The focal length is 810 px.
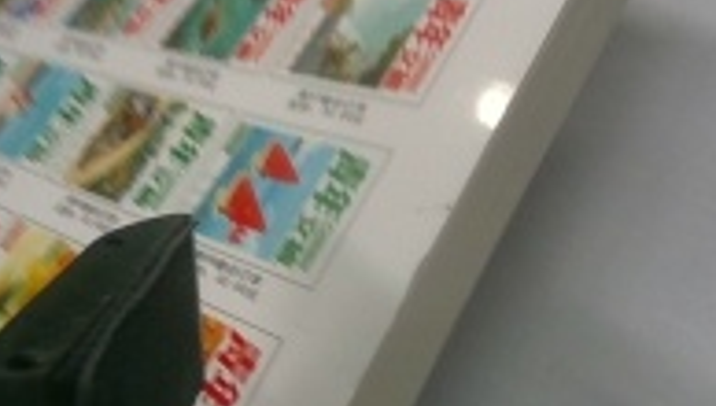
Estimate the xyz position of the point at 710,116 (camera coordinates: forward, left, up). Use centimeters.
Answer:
(18.2, -8.2, 2.0)

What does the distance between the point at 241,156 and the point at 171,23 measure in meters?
0.054

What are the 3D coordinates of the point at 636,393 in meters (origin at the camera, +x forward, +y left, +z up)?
(0.152, -0.054, -0.037)

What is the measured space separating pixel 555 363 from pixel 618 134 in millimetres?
61

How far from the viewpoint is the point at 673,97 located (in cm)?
19.0

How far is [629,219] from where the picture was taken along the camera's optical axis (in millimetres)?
175

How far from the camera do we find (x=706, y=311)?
0.509 feet

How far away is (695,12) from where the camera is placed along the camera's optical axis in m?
0.203

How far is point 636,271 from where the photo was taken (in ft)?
0.547

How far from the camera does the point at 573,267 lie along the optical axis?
0.570 feet

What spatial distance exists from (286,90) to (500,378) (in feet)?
0.240

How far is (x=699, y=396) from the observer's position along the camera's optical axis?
146mm

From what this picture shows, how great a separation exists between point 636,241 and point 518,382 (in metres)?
0.040

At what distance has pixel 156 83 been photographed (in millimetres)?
179

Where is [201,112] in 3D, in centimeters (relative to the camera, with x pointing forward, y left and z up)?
(16.6, 3.2, 1.8)

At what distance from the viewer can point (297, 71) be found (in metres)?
0.158

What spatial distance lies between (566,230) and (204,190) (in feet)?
0.267
